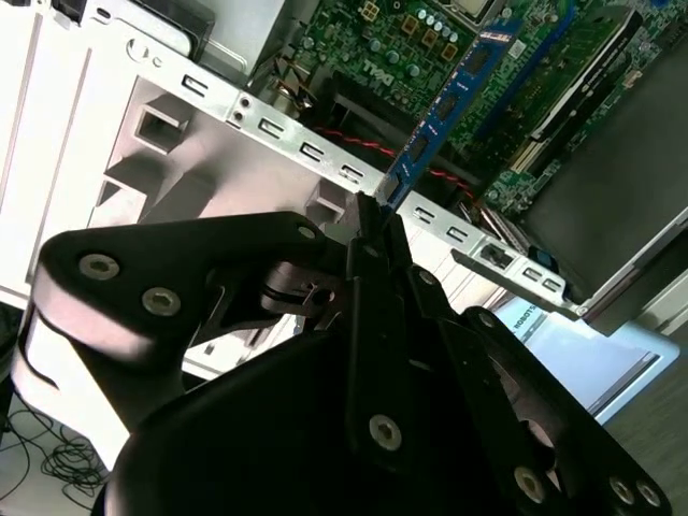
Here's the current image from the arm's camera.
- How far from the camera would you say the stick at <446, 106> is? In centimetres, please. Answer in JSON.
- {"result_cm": 14.3}
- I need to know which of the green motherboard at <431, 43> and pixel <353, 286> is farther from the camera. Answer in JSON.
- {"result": "green motherboard at <431, 43>"}
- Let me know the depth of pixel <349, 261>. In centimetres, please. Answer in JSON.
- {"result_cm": 11.5}
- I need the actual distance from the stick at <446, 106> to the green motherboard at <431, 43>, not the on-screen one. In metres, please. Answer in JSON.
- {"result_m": 0.207}
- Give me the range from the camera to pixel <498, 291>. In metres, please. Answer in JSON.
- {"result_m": 0.455}
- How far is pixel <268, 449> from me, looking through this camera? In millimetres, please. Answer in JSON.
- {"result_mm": 61}
